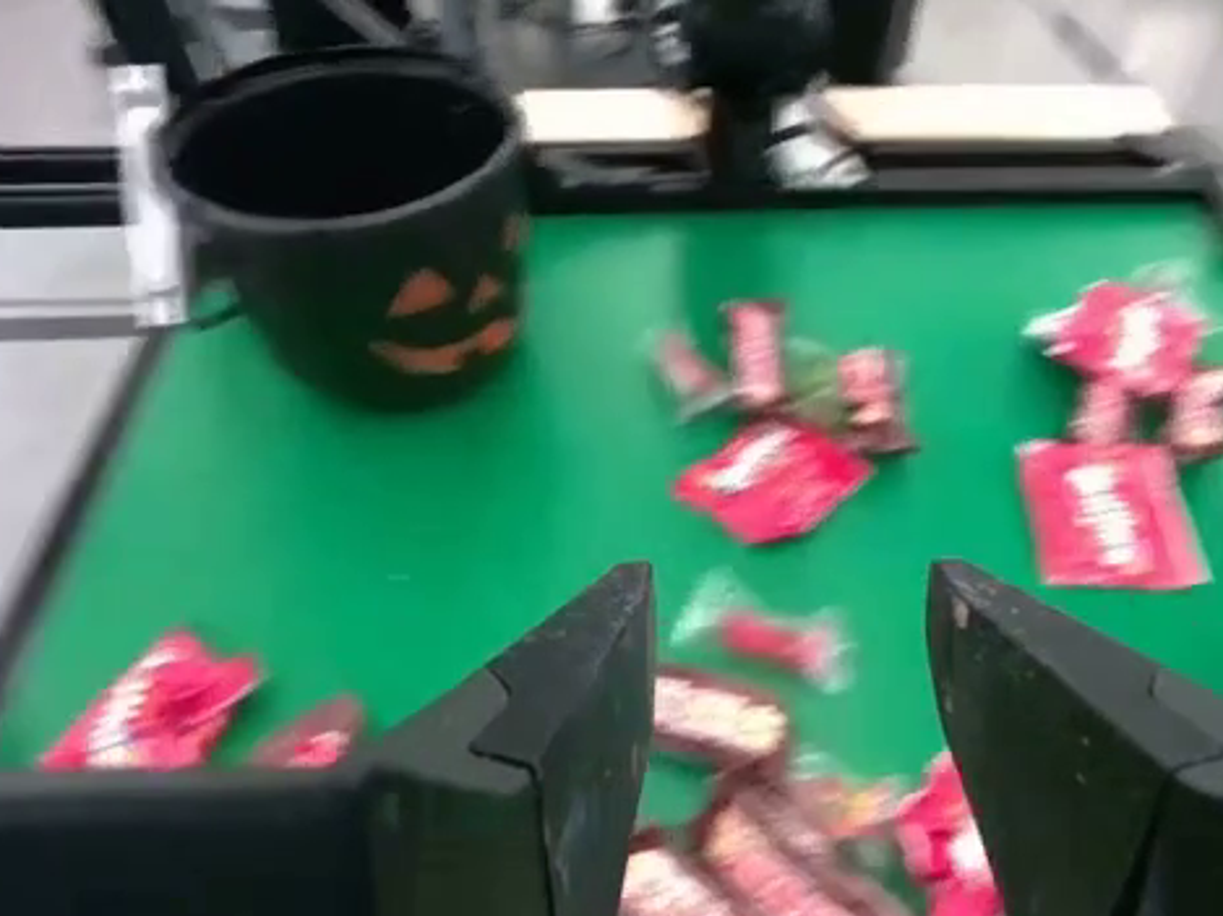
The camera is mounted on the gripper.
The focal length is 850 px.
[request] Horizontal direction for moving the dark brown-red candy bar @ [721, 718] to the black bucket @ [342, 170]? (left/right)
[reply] left
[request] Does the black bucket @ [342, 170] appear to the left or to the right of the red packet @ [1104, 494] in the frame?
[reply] left
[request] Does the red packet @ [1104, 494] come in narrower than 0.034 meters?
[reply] no
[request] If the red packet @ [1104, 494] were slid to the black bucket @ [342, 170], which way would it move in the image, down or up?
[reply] up
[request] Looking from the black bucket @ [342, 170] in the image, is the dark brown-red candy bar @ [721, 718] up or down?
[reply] down
